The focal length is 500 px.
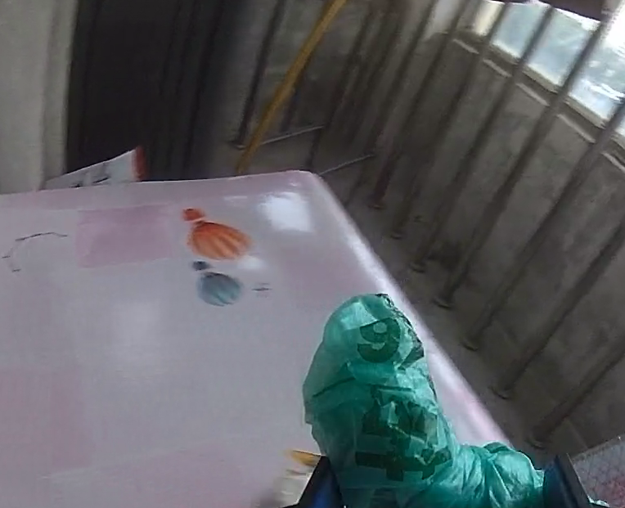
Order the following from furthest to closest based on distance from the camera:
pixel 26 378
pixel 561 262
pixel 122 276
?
pixel 561 262 → pixel 122 276 → pixel 26 378

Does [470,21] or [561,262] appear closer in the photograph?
[561,262]

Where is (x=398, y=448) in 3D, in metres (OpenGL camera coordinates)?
(0.018, -0.042, -0.102)

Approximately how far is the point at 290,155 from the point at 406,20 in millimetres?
571

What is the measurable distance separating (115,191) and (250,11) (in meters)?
0.504

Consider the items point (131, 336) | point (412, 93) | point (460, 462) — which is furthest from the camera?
point (412, 93)

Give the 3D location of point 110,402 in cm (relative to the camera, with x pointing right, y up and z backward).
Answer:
(-15.5, -10.0, -34.3)

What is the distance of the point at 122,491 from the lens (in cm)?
29.2

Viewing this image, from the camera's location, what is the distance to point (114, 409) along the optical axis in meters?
0.339

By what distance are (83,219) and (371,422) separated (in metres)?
0.478

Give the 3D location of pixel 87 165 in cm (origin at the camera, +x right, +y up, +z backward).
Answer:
(-46.1, 19.1, -93.5)

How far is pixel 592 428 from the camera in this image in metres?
0.925

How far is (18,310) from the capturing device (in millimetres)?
386

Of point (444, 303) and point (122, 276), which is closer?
point (122, 276)

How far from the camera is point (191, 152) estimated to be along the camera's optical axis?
102.3 centimetres

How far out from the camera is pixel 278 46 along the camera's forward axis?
59.79 inches

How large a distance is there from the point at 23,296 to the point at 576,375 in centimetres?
100.9

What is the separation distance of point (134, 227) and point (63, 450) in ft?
0.834

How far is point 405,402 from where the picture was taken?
0.348 ft

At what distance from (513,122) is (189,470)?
3.491 ft

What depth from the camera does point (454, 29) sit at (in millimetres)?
1279

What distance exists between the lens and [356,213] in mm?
1541

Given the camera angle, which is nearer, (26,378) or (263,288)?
(26,378)
